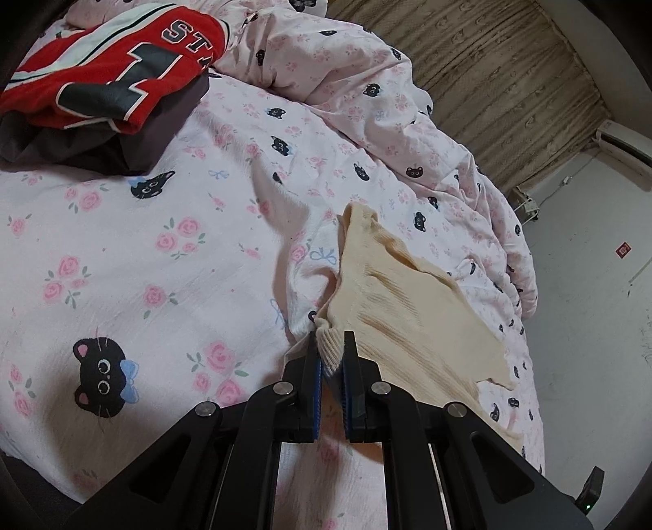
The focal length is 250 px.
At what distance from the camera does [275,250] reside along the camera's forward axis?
6.32 inches

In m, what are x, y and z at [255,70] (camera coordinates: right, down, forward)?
(-0.122, -0.353, 0.313)

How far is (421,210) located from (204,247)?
35.9cm

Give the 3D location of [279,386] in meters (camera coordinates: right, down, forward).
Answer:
(-0.016, 0.038, 0.078)

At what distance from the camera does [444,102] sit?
4.744ft

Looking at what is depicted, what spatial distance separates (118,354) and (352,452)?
0.119 m

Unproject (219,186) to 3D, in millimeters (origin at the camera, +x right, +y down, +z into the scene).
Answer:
(-76, -63, 159)

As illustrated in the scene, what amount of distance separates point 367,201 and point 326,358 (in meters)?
0.245

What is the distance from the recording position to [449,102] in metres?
1.432

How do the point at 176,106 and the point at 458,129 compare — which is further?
the point at 458,129

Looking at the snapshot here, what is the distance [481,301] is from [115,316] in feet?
1.668

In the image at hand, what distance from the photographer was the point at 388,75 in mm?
318

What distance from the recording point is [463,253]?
40.5 centimetres

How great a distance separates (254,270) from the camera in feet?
0.459

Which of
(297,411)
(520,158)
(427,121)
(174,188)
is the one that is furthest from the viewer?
(520,158)

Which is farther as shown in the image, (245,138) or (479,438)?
(245,138)

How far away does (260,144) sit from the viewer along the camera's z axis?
234mm

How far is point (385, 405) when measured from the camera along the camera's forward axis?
0.226ft

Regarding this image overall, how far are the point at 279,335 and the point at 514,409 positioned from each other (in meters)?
0.437

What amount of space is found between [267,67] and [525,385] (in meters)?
0.825

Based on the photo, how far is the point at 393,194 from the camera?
368mm

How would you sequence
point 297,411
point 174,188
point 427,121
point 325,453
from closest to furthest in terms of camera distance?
point 297,411, point 325,453, point 174,188, point 427,121
